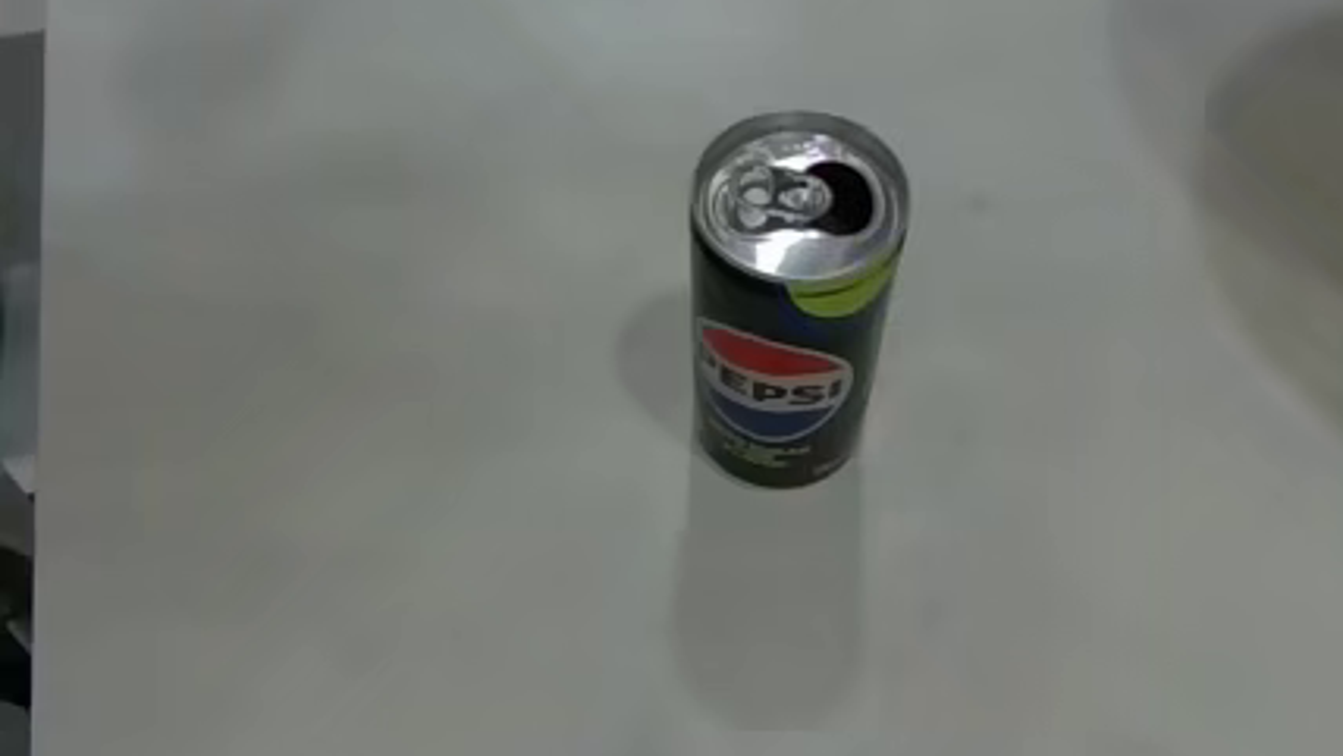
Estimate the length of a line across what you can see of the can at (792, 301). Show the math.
Real size ≈ 4.6 cm
Edge pixels: (695, 301), (886, 301)
Size in pixels = 886 − 695 = 191 px
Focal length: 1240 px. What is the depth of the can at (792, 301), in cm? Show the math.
Distance = focal length × real size ÷ size in pixels = 1240 × 4.6 ÷ 191 = 29.9 cm
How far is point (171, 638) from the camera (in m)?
0.338
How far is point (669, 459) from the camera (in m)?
0.369
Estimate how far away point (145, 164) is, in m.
0.412
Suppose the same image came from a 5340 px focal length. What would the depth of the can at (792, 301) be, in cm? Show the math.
Distance = focal length × real size ÷ size in pixels = 5340 × 4.6 ÷ 191 = 128.6 cm
